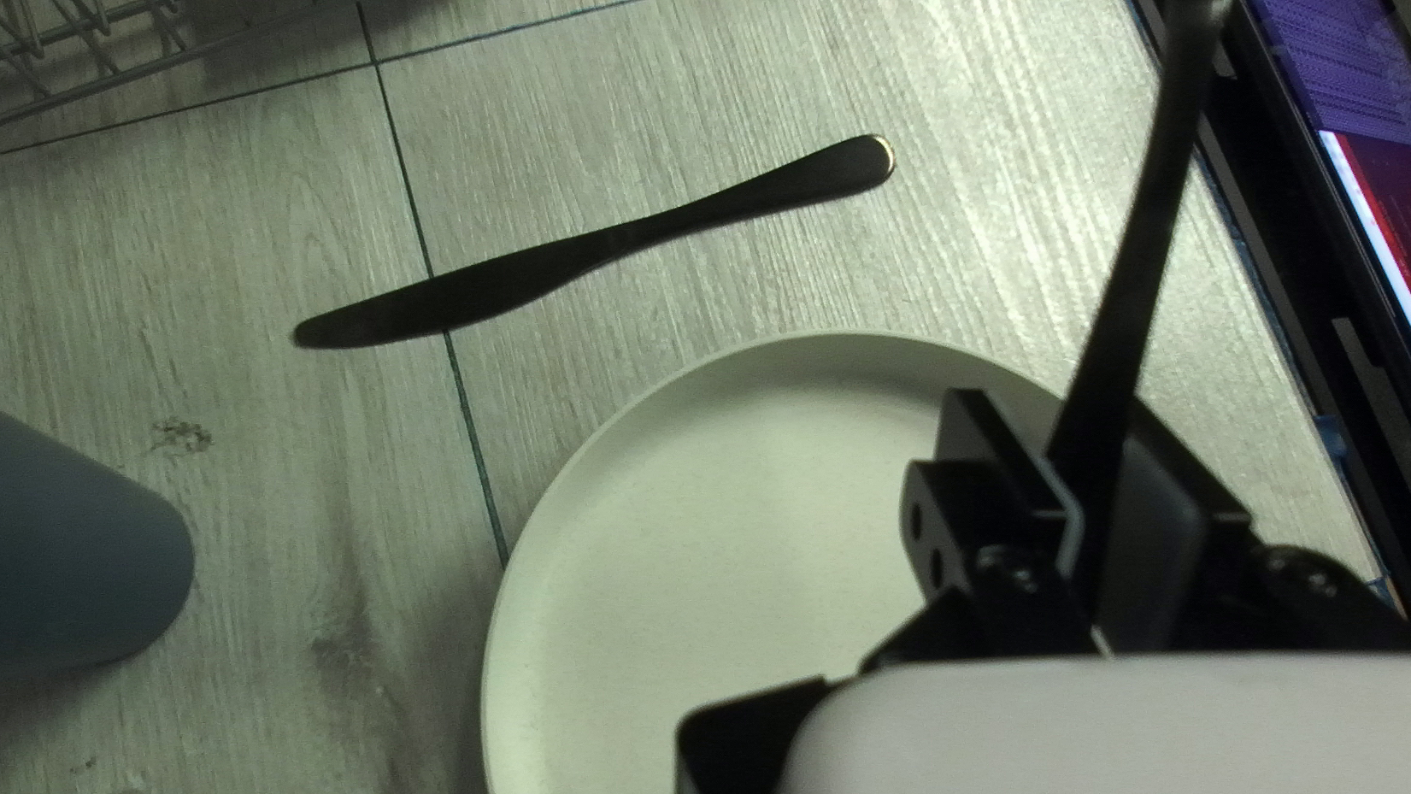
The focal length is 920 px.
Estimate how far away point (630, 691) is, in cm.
32.1
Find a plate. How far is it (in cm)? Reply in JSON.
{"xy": [708, 581], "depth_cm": 33.0}
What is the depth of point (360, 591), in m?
0.329
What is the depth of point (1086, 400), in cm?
14.8
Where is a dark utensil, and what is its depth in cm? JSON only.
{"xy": [475, 293], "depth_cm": 35.2}
